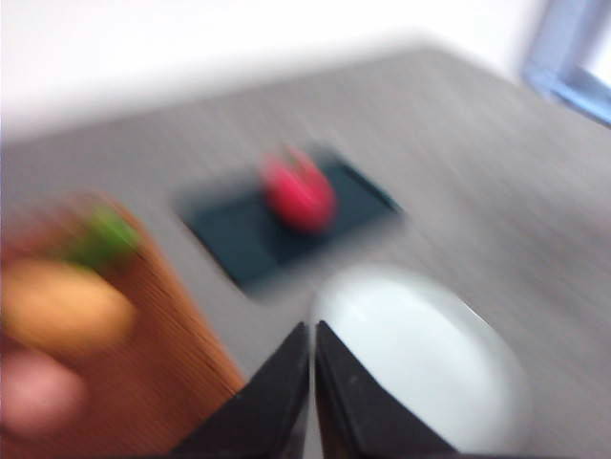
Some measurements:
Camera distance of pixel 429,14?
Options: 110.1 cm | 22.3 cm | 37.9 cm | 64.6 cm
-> 110.1 cm
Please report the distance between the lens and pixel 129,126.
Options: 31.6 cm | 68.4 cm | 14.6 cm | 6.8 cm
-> 68.4 cm
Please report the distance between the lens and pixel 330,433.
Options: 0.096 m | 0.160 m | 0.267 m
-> 0.096 m
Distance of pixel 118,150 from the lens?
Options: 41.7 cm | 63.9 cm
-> 63.9 cm
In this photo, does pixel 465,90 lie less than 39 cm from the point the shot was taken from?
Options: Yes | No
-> No
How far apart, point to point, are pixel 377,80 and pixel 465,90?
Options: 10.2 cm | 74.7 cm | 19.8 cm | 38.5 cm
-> 19.8 cm
